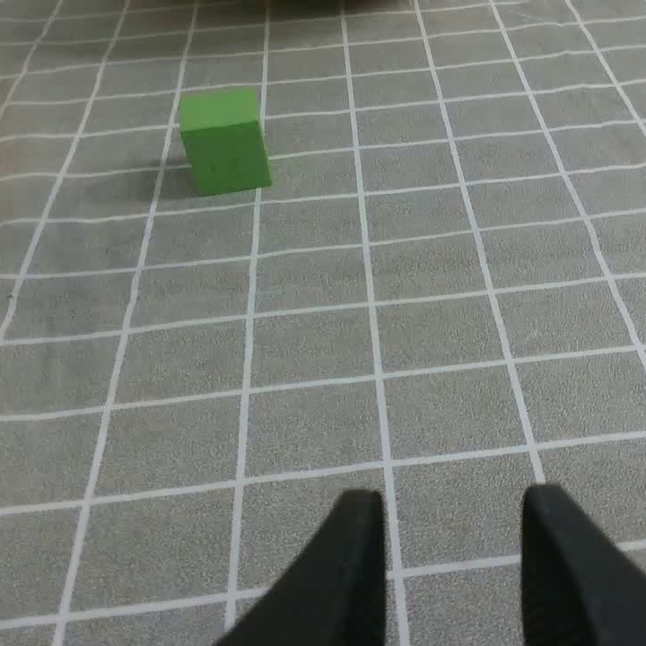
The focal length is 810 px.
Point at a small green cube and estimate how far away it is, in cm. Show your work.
Location: (222, 137)
Edges: (216, 91), (231, 191)
Size in pixels = sqrt((231 - 216)^2 + (191 - 91)^2) = 101 px
True size ≈ 4.3 cm
Distance = focal length * true size / size in pixels = 810 * 4.3 / 101 = 34.5 cm
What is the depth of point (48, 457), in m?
0.270
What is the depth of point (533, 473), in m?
0.254
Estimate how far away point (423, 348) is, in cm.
29.5
